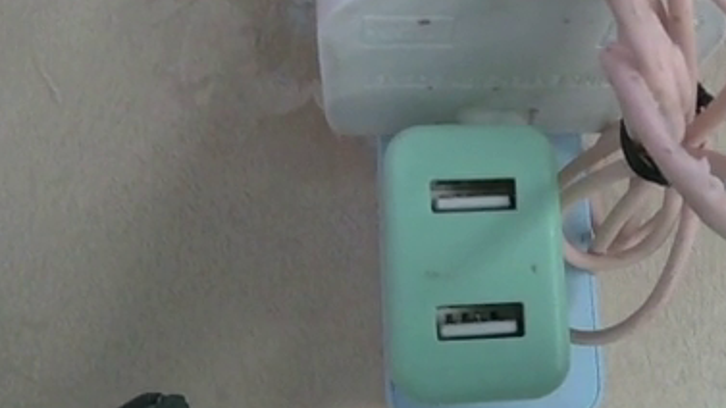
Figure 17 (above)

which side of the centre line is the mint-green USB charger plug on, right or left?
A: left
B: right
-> B
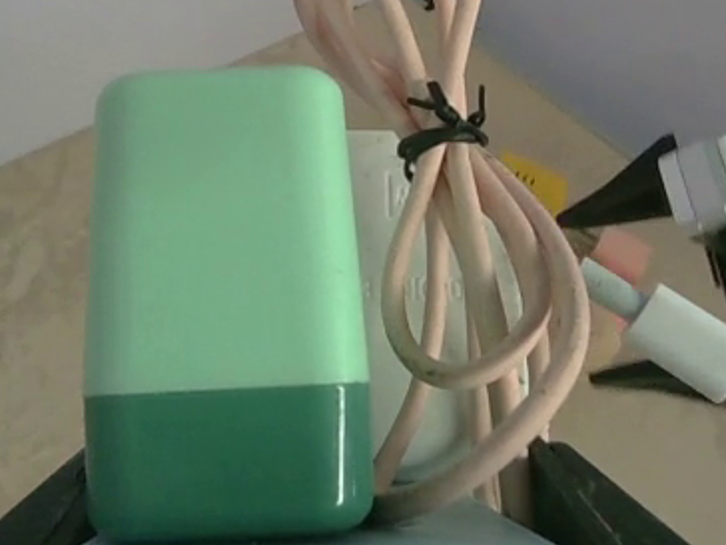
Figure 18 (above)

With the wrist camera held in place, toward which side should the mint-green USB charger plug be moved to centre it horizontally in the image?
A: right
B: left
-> A
